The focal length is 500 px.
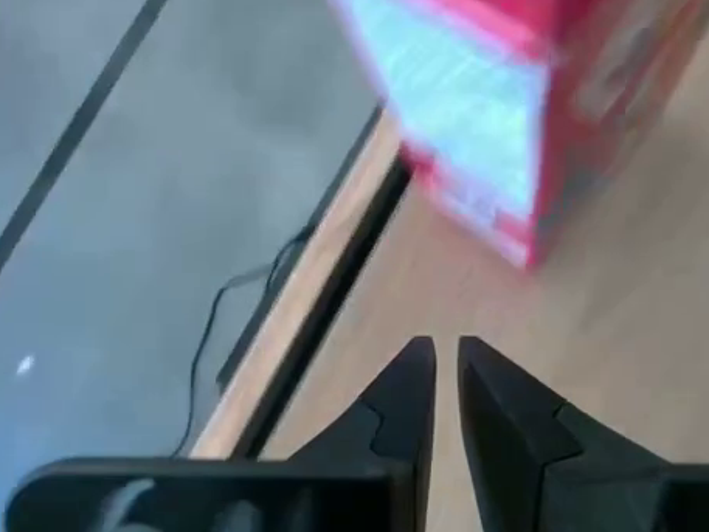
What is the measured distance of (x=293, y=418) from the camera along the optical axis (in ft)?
0.56

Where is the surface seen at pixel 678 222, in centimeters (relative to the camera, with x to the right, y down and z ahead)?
(10.1, -1.4, 14.7)

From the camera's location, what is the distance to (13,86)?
1.46m

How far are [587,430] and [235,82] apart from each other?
1290 millimetres

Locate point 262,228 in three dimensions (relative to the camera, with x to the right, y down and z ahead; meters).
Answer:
(-0.196, -0.081, 1.124)

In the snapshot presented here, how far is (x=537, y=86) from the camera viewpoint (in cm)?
6.2

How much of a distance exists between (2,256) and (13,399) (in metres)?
0.36

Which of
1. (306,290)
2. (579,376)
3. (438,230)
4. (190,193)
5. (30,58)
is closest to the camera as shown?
(579,376)

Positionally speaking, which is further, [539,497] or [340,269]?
[340,269]

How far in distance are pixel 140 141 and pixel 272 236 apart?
1.440 ft

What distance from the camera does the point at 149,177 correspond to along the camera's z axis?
1.24 m

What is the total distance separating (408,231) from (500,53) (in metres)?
0.11

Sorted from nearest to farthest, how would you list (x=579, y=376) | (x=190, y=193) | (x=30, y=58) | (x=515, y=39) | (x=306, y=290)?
(x=515, y=39) < (x=579, y=376) < (x=306, y=290) < (x=190, y=193) < (x=30, y=58)

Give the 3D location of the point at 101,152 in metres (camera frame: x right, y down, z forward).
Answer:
(-0.616, -0.278, 1.301)

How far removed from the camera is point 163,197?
47.60 inches

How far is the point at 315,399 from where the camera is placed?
0.17m

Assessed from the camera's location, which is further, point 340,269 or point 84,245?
point 84,245

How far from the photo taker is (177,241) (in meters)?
1.17

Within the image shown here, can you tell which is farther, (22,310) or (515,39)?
(22,310)

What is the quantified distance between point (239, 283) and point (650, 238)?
40.92 inches

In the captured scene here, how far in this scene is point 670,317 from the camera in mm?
142

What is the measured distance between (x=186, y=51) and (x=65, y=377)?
823mm

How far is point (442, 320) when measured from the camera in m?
0.16
